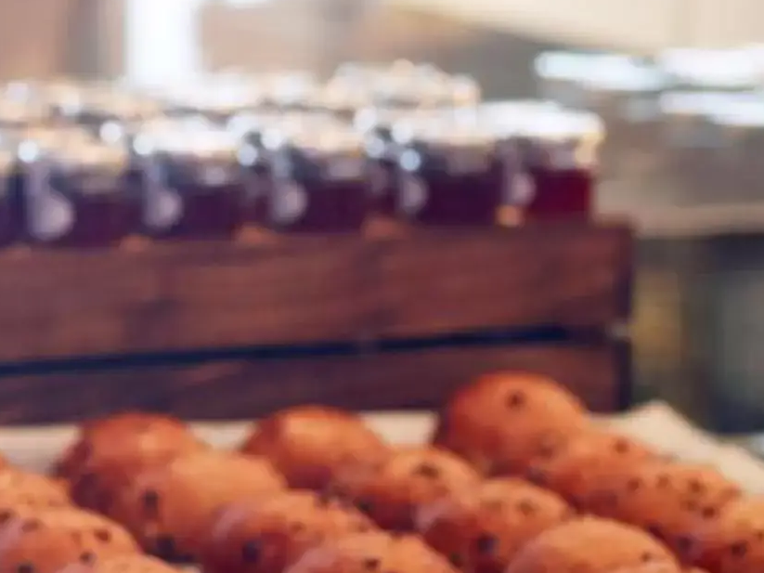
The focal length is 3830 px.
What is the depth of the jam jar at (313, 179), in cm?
186.0
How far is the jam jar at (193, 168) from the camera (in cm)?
184.0
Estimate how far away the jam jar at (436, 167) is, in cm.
186.8
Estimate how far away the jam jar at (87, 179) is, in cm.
182.5
